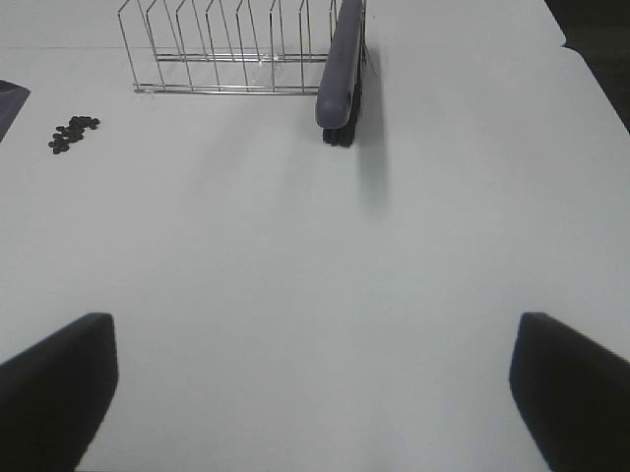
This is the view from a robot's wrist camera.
gripper-frame in-plane end effector move to the brush at [341, 73]: right: 30 mm, then up: 38 mm
gripper advance to level with the brush at [341, 73]: 349 mm
